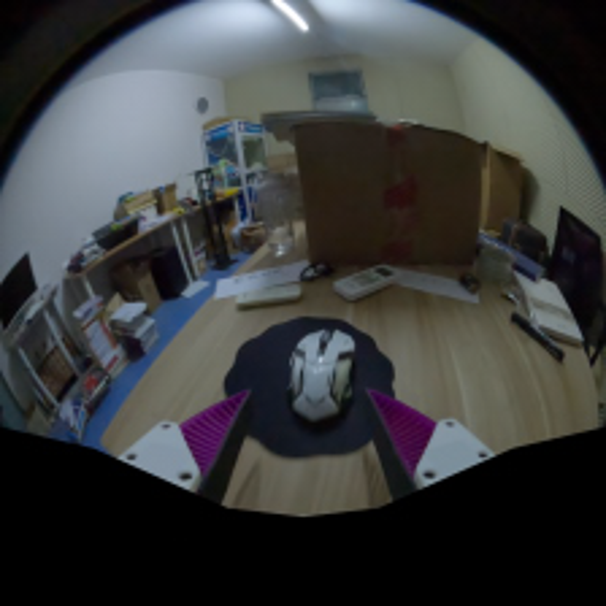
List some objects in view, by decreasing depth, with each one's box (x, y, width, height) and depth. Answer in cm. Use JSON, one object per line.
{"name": "cardboard box", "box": [154, 184, 25, 30], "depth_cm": 198.4}
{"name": "cardboard box", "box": [114, 189, 43, 30], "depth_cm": 172.4}
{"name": "cardboard box", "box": [111, 257, 51, 57], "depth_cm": 160.0}
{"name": "book stack", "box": [111, 303, 46, 57], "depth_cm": 131.3}
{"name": "white paper sheet", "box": [111, 303, 35, 19], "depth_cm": 129.8}
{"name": "clear plastic bottle", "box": [257, 173, 38, 84], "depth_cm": 54.4}
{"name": "white paper sheet", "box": [214, 260, 94, 38], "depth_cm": 49.6}
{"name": "white remote control", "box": [235, 284, 65, 24], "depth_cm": 42.2}
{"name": "cardboard box", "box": [295, 122, 187, 143], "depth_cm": 42.0}
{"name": "white paper sheet", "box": [395, 271, 84, 32], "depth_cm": 41.2}
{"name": "white remote control", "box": [333, 265, 62, 35], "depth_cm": 40.9}
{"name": "black mouse pad", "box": [225, 317, 170, 140], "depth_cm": 29.4}
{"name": "white computer mouse", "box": [289, 330, 65, 92], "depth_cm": 22.9}

